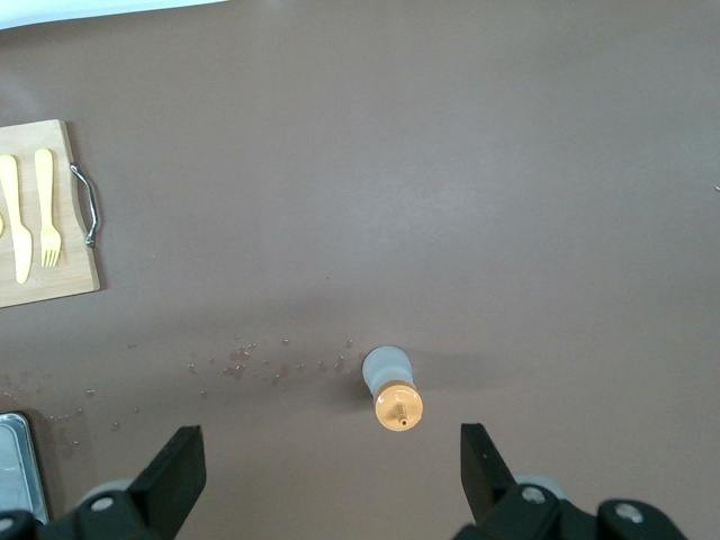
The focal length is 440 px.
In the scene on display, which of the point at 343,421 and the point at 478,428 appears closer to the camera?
the point at 478,428

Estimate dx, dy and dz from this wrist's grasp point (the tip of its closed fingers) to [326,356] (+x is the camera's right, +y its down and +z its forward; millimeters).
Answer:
(-42, 63, 471)

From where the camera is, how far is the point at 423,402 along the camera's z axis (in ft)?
2.116

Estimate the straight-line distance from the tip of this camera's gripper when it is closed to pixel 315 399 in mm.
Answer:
495

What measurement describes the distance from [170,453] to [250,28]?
2.057 feet

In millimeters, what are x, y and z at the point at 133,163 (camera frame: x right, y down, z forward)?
(-323, -152, 609)

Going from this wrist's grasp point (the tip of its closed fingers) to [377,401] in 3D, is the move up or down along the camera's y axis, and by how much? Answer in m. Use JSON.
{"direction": "down", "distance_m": 0.084}

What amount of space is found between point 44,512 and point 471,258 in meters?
0.710

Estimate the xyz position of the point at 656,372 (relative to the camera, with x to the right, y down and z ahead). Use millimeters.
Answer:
(446, 154, 655)

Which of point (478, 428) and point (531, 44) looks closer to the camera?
point (478, 428)

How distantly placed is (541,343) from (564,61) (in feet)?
1.351

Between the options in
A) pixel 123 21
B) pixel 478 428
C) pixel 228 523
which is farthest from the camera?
pixel 228 523

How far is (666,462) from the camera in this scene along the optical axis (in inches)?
26.14

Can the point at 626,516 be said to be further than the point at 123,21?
No

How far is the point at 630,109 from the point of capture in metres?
0.628

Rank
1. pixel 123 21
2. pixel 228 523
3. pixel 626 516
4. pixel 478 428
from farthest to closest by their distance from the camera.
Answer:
1. pixel 228 523
2. pixel 123 21
3. pixel 478 428
4. pixel 626 516

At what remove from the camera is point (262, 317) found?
0.628m

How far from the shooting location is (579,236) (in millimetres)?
638

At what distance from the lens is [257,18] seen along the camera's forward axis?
1.982ft

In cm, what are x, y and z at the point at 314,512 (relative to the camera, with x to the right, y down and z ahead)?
(-7.3, 36.1, 64.9)

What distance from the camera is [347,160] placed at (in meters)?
0.620

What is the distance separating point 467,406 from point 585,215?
13.07 inches

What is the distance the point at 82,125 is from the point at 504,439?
0.760 meters

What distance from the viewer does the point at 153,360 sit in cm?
62.7

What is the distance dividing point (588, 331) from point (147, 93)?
2.376ft

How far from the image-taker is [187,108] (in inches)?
23.92

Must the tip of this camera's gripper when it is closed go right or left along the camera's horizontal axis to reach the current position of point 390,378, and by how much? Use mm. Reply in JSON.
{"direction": "right", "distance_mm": 46}
